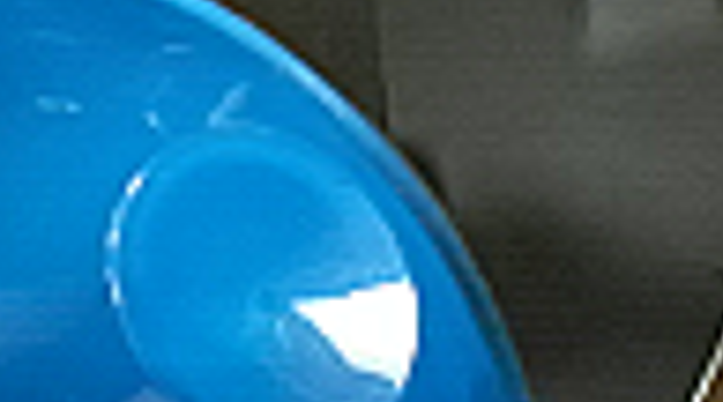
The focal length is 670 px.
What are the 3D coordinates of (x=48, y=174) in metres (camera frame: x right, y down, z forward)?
(-0.081, -0.007, 0.178)

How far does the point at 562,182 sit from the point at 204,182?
0.26 metres

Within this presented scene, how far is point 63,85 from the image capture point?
154mm

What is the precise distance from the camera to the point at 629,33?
0.39 meters

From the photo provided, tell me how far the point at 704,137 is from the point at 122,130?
313 mm

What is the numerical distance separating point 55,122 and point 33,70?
2.1 cm

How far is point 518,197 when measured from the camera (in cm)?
39.8

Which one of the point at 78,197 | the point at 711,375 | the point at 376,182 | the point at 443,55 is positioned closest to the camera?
the point at 376,182

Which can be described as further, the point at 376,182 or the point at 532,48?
the point at 532,48

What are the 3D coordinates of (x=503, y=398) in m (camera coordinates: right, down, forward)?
(0.021, 0.030, 0.102)

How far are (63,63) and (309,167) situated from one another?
6.1 centimetres

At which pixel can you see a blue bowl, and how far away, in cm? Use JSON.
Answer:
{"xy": [152, 249], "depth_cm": 19.5}

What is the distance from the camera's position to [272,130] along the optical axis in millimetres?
166

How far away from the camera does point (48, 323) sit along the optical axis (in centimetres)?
18.9

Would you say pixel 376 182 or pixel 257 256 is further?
pixel 257 256

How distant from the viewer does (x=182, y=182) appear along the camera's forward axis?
0.610 feet

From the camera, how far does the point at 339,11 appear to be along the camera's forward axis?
0.49 metres

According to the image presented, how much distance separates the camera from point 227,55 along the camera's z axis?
13.2cm
